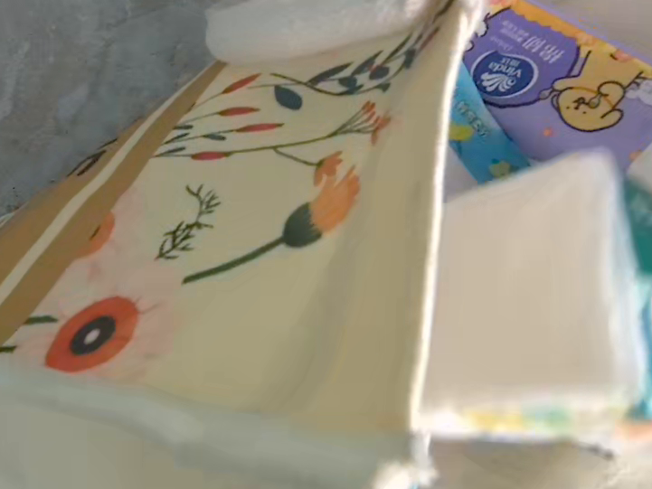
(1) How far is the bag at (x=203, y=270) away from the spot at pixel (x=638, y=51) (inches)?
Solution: Approximately 9.9 in.
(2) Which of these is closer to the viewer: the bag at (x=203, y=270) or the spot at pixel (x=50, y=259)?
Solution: The bag at (x=203, y=270) is the nearer one.
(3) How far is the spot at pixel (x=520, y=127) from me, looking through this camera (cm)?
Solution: Around 27.1 cm.
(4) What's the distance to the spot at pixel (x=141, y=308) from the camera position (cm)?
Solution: 14.2 cm.
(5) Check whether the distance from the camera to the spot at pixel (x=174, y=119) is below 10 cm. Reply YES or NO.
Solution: NO
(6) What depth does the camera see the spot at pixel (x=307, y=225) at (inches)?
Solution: I'd estimate 5.2 in.
